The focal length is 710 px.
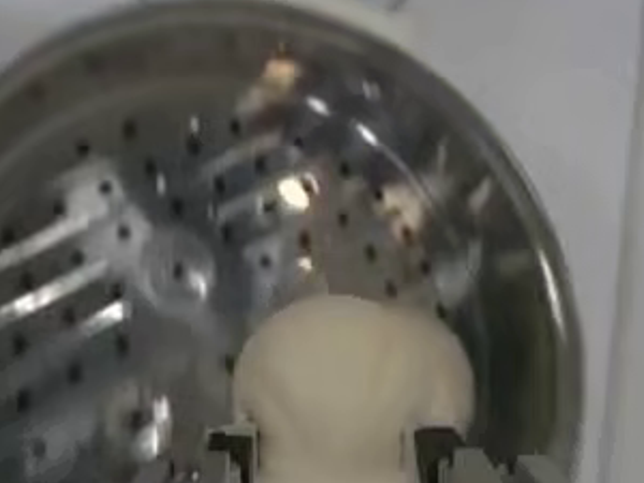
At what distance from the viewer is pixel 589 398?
0.565 meters

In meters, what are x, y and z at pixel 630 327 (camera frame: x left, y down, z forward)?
(-0.254, 0.071, 0.589)

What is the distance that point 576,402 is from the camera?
12.96 inches

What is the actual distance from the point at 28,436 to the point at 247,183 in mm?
158

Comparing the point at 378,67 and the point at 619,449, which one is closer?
the point at 378,67

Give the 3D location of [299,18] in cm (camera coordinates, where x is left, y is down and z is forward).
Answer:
(1.0, -9.4, 30.5)

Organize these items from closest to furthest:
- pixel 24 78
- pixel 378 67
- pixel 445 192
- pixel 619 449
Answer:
pixel 24 78, pixel 378 67, pixel 445 192, pixel 619 449

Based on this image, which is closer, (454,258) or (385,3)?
(454,258)

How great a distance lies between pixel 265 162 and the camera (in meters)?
0.362

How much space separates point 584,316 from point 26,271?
439 mm

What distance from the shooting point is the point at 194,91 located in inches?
13.82

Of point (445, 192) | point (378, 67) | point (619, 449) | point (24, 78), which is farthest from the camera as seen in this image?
point (619, 449)

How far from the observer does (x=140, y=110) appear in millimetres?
347

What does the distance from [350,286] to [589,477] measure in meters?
0.319

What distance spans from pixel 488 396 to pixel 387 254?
0.287ft

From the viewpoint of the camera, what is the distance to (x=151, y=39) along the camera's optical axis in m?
0.293

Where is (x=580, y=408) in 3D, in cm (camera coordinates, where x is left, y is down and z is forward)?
(-12.0, 7.8, 32.9)

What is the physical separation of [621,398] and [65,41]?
0.497m

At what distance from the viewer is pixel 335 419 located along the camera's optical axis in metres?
0.230

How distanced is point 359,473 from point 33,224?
0.194 metres

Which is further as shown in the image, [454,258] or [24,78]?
[454,258]

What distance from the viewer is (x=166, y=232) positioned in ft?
1.124

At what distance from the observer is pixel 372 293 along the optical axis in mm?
361
